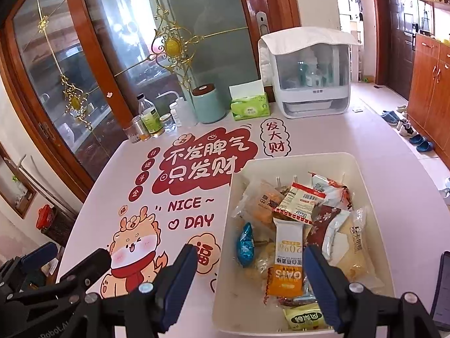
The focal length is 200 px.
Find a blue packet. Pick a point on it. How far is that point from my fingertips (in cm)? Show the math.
Where the fingertips would meet: at (251, 250), depth ≈ 12.9 cm
Blue packet: at (245, 243), depth ≈ 33.2 cm
Ahead = object depth − fingertip depth = 33.2 − 12.9 = 20.3 cm
Right of the fingertips ≈ -1.0 cm
Down from the fingertips ≈ 4.6 cm
Straight-line distance = √(ahead² + right² + down²) = √(20.3² + (-1.0)² + 4.6²) = 20.8 cm
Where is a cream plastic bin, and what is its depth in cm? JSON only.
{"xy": [239, 309], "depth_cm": 30.1}
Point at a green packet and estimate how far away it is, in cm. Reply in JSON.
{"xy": [246, 108], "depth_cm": 65.5}
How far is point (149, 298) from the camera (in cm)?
7.1
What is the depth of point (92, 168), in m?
1.146
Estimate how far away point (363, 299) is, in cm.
6.7
